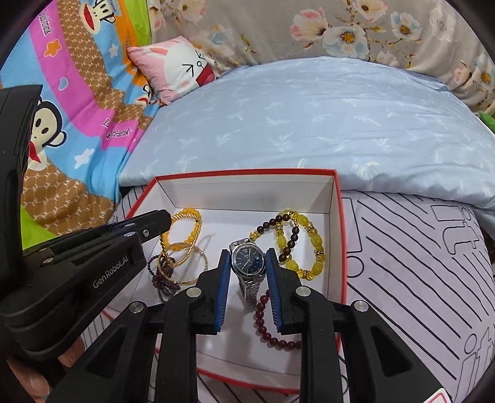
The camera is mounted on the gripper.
**Jaw opening for the dark blue dial?
Options: 3.4 centimeters | 1.8 centimeters**
1.8 centimeters

**Calculate the distance from the dark blue dial at pixel (248,256) to the pale blue quilt at pixel (392,130).
Options: 32.9 centimeters | 16.0 centimeters**
32.9 centimeters

**dist the box at pixel (234,202) to the pink pillow at pixel (174,67)?
Options: 74.4 centimeters | 49.3 centimeters**
74.4 centimeters

